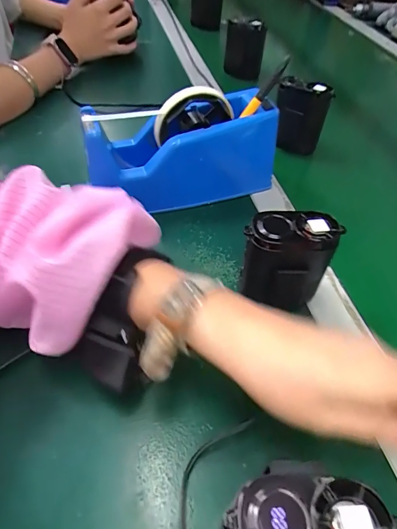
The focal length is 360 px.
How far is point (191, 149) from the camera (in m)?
0.348
